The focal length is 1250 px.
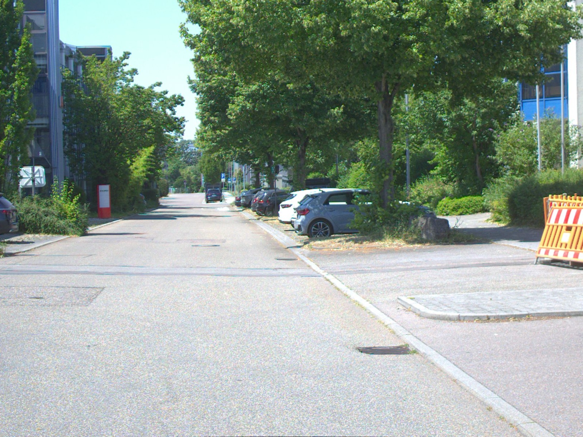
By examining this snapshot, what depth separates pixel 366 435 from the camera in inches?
314

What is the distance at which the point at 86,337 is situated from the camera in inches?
519

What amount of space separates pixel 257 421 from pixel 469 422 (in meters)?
1.43

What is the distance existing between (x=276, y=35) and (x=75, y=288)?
11223 mm

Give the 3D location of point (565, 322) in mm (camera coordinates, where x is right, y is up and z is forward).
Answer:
(2961, -1114, 13522)

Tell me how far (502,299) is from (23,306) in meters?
6.27

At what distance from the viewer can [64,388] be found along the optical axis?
32.2 ft

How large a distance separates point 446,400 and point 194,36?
23.1 metres

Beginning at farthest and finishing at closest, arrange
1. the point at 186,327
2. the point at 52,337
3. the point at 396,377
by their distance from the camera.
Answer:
1. the point at 186,327
2. the point at 52,337
3. the point at 396,377

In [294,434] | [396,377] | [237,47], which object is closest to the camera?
[294,434]

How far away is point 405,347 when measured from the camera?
40.8ft

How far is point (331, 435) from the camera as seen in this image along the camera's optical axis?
7.93 meters

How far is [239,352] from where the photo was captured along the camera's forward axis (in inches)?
475

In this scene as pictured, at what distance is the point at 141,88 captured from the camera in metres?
70.7

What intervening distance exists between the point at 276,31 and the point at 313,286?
1022 cm

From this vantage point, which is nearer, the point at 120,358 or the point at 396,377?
the point at 396,377

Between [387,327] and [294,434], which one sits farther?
[387,327]

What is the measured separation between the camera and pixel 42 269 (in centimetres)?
2442

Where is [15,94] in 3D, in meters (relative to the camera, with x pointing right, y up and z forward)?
(-9.18, 4.11, 41.54)

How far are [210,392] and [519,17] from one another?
67.4 feet

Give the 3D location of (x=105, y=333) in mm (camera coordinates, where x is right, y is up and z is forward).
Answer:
(-2027, -1237, 13575)

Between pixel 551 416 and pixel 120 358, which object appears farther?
pixel 120 358

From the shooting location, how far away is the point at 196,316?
1534 cm
